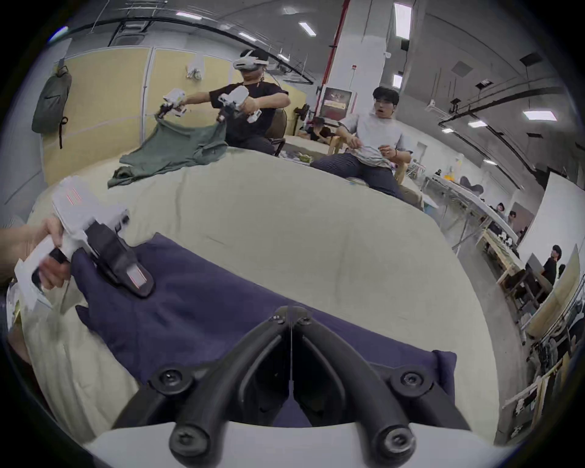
| point (326, 132) z-depth (cm) | 271.0 |
| point (250, 275) observed depth (cm) | 24.6 |
| camera-to-point (242, 285) distance (cm) | 20.5 |
